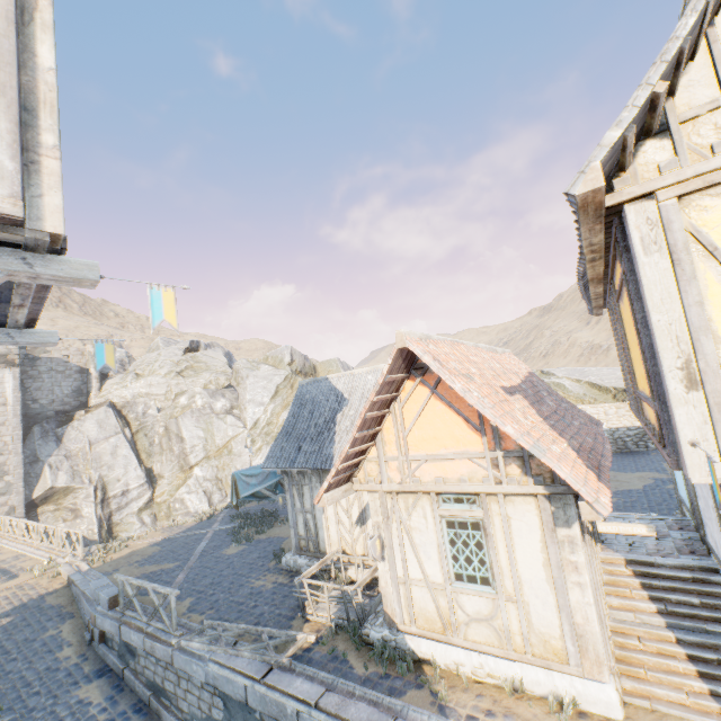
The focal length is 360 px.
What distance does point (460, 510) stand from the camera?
6914mm

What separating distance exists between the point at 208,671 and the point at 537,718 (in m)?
6.60

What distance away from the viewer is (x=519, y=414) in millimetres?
6734

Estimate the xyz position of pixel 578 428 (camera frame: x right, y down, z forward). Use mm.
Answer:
(5395, 1687, 8922)

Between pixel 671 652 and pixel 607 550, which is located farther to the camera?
pixel 607 550

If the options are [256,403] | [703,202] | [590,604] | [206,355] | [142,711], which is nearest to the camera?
[703,202]

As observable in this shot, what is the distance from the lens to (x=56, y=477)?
2986 cm

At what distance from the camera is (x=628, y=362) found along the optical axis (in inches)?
283

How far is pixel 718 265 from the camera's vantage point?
3.60 metres

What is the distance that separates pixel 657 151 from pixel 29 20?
6.09 metres

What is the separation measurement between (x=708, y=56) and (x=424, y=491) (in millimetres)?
6995

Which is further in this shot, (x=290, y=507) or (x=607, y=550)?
(x=290, y=507)

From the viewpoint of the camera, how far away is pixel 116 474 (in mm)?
31875

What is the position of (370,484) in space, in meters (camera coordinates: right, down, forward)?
(0.21, 2.69, 7.79)

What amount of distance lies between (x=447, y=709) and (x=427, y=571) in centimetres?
201

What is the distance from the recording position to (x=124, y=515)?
30672mm

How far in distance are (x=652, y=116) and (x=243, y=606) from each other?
43.0ft

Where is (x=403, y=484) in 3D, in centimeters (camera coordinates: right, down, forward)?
(88, 254, 734)

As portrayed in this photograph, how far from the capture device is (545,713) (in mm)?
5684

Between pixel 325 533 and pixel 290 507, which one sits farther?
pixel 290 507

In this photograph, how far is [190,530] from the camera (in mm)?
18594

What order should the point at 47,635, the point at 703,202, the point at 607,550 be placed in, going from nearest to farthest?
the point at 703,202
the point at 607,550
the point at 47,635

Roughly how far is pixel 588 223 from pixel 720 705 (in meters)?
7.14
